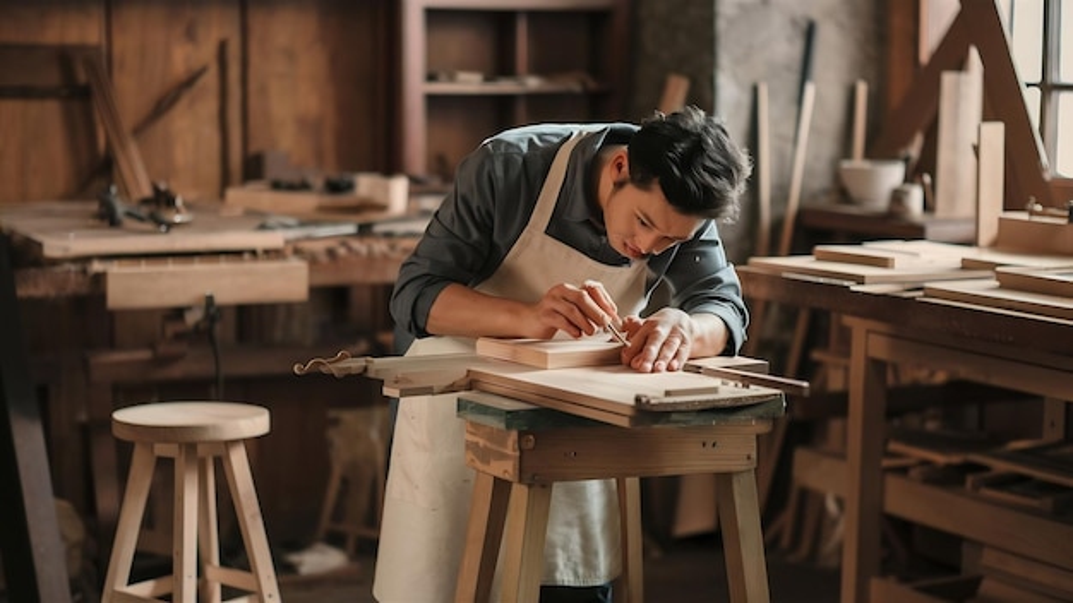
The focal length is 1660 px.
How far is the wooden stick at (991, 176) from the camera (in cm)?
452.0
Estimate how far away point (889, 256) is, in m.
4.270
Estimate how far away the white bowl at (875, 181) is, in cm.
569.1
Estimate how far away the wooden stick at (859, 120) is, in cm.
592.2
